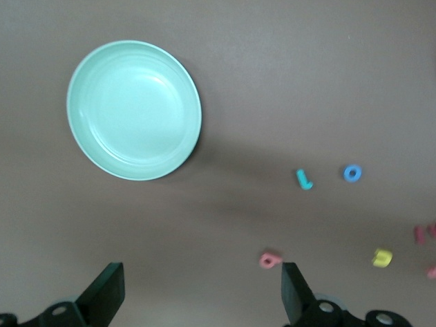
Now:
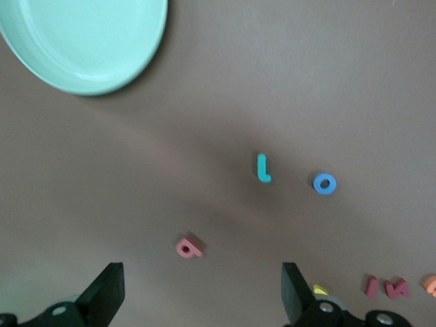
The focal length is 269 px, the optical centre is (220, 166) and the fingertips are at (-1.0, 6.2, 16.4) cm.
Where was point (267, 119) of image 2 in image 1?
[294, 144]
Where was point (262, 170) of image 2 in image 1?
[303, 181]
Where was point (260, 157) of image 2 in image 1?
[299, 172]
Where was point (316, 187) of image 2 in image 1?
[346, 179]
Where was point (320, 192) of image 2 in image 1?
[351, 181]
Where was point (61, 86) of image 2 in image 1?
[141, 178]
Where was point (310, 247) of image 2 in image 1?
[361, 222]
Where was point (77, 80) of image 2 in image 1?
[150, 170]
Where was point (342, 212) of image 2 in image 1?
[373, 188]
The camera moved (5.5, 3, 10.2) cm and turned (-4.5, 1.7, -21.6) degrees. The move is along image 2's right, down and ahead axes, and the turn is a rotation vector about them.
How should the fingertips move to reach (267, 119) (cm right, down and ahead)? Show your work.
Same point in image 1: (294, 144)
Lens distortion: small
Without the rotation = (294, 144) rotated by (4.5, -1.7, 21.6) degrees = (293, 151)
Disparity in y = 151 - 119 = 32 px
Pixels from centre = 151 - 166 = -15 px
Depth = (focal length * move down - pixels from centre * move ahead) / disparity = (269 * 3 - (-15) * 10.2) / 32 = (807 - (-153)) / 32 = 960 / 32 = 30.0 cm
Right of the camera = (x - centre x) * depth / focal length = (267 - 220) * 30.0 / 269 = 5.2 cm
Down from the camera = (y - centre y) * depth / focal length = (119 - 166) * 30.0 / 269 = -5.2 cm
From the fingertips = (right, down, depth) - fingertips = (5.2, -5.2, 30.0) - (-1.0, 6.2, 16.4) = (6.2, -11.4, 13.6) cm
If I closed now, would that point be between the fingertips? no
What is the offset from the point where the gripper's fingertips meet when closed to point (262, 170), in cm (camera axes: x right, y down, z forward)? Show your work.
Same point in image 1: (303, 181)
Lens distortion: small
Without the rotation = (303, 181) rotated by (4.5, -1.7, 21.6) degrees = (287, 188)
Disparity in x = 287 - 262 = 25 px
Pixels from centre = 287 - 220 = 67 px
Depth = (focal length * move right - pixels from centre * move ahead) / disparity = (269 * 5.5 - 67 * 10.2) / 25 = (1479.5 - 683.4) / 25 = 796.1 / 25 = 31.8 cm
Right of the camera = (x - centre x) * depth / focal length = (262 - 220) * 31.8 / 269 = 5.0 cm
Down from the camera = (y - centre y) * depth / focal length = (170 - 166) * 31.8 / 269 = 0.5 cm
From the fingertips = (right, down, depth) - fingertips = (5.0, 0.5, 31.8) - (-1.0, 6.2, 16.4) = (6.0, -5.7, 15.4) cm
If I closed now, would that point be between the fingertips? no
